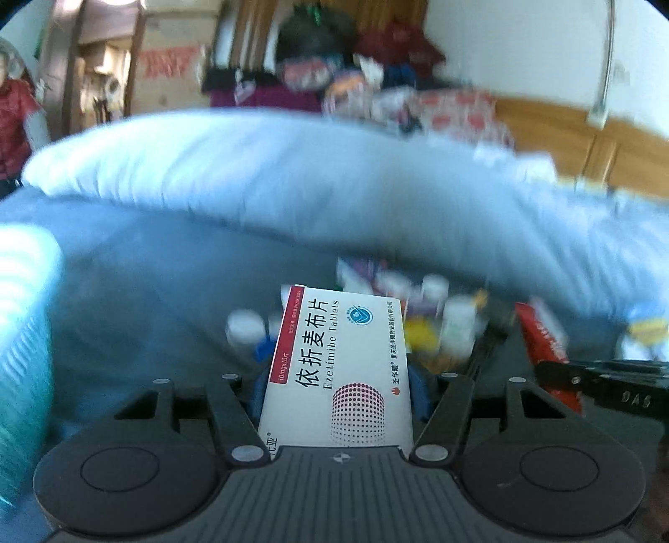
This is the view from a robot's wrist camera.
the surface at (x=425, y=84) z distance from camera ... 131 cm.
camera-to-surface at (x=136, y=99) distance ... 113 cm.
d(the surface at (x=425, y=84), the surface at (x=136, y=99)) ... 149 cm.
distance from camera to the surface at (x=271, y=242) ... 50 cm.
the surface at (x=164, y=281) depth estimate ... 34 cm.
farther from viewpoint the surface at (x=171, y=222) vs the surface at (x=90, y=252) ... The surface at (x=171, y=222).
